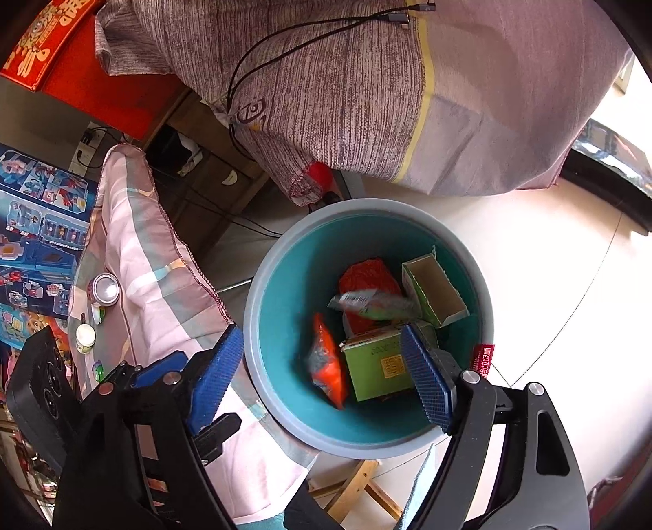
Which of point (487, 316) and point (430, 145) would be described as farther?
point (430, 145)

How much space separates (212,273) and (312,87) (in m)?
0.80

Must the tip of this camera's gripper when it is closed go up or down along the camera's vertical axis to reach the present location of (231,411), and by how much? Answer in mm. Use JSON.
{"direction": "down", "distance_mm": 98}

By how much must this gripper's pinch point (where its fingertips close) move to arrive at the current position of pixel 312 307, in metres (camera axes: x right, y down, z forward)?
(-0.015, 0.026, 0.217)

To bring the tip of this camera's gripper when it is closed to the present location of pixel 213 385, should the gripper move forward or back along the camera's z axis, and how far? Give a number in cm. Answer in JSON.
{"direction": "back", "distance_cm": 5.3}

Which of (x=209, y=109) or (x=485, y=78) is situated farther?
(x=209, y=109)

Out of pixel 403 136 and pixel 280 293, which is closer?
pixel 403 136

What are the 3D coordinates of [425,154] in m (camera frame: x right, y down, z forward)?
(0.122, -0.128, 0.260)

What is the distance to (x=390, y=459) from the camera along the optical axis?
20.00 inches

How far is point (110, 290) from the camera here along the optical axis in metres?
0.31

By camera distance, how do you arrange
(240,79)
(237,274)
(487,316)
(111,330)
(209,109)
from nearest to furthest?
1. (487,316)
2. (240,79)
3. (111,330)
4. (209,109)
5. (237,274)

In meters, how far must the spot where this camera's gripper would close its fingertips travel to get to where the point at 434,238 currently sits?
0.12

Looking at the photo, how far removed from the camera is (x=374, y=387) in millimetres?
231

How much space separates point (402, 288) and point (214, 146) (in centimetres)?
53.2

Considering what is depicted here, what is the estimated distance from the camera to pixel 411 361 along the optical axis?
0.10 m

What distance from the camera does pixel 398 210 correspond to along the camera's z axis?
202 mm

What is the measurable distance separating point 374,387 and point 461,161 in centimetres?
29.7

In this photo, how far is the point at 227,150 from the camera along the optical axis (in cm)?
56.0

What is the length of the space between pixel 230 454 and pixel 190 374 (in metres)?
0.16

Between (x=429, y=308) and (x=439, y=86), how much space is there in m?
0.23

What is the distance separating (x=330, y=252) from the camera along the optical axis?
11.73 inches

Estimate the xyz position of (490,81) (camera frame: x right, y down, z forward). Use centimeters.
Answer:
(19.9, -21.4, 18.6)

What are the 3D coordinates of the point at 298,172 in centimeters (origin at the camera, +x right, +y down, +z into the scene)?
(-2.5, -9.4, 25.0)

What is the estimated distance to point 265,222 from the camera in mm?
826

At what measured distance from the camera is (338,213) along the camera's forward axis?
0.23m

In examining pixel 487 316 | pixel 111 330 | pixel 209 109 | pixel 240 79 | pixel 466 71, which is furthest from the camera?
pixel 209 109

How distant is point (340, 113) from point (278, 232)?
61.0 cm
